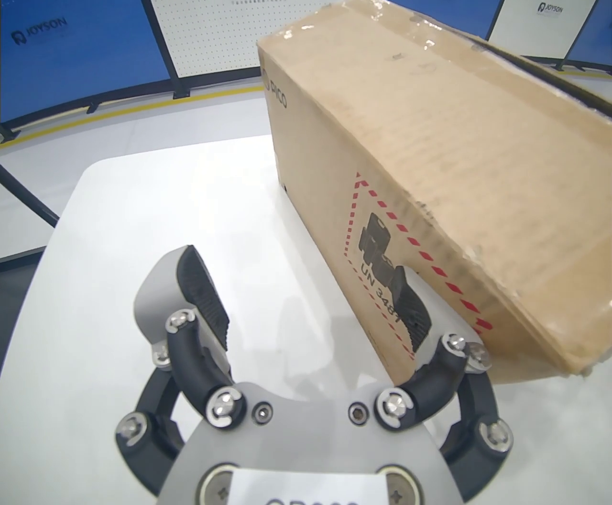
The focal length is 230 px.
**Of the spot at (x=196, y=91) and the spot at (x=538, y=382), which is a longer way from the camera?**
The spot at (x=196, y=91).

**Looking at this photo, is the spot at (x=251, y=82) or the spot at (x=360, y=432) farther from where the picture was taken?**
The spot at (x=251, y=82).

**If you measured straight from the spot at (x=282, y=238) to the spot at (x=251, y=82) with a ruler, what would you get? Write numbers in words.**
Two hundred twenty-eight centimetres.

**Give me the range from the camera to the spot at (x=282, y=238). Write numbers in words.**
Twenty-nine centimetres.

**Does the gap between the lens and the spot at (x=123, y=104) exceed 100 centimetres?**
Yes.

**How far does the camera sit from the spot at (x=478, y=31)? Write numbers in words.**
Two hundred one centimetres.

**Using depth, how far is the spot at (x=196, y=91) from the spot at (x=360, y=432)? Write numbers in words.**
Two hundred fifty-two centimetres.

